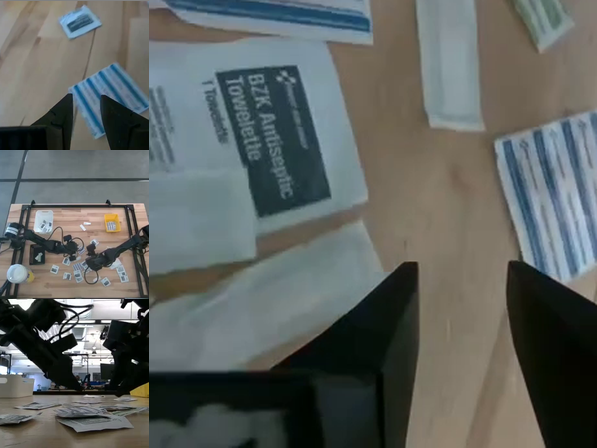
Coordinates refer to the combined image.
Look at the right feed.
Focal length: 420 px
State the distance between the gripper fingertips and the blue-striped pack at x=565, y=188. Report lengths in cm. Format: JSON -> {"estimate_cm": 7.2}
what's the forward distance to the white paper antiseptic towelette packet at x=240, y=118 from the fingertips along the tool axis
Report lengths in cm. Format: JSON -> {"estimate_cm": 0.9}
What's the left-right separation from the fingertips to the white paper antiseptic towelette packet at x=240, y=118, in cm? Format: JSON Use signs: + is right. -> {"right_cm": -5.8}
